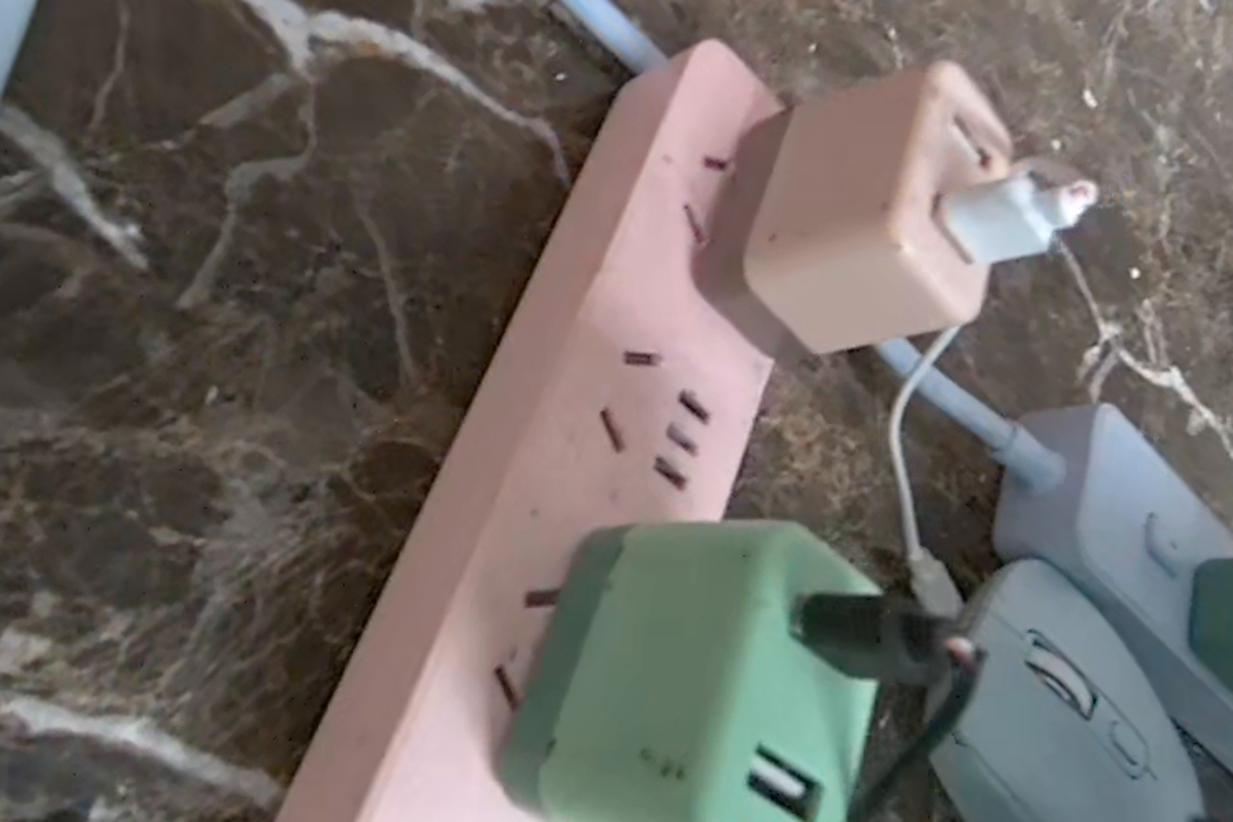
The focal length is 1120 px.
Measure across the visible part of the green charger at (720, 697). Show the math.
Real span ≈ 4.7 cm
Edges: (541, 651), (866, 736)
Span in pixels = sqrt((866 - 541)^2 + (736 - 651)^2) = 336 px
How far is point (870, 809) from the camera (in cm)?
24.1
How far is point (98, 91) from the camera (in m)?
0.17
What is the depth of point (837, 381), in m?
0.27
